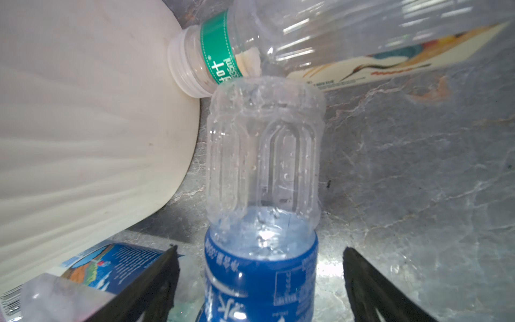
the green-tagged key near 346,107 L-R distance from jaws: not in this picture
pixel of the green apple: can't see any green apple
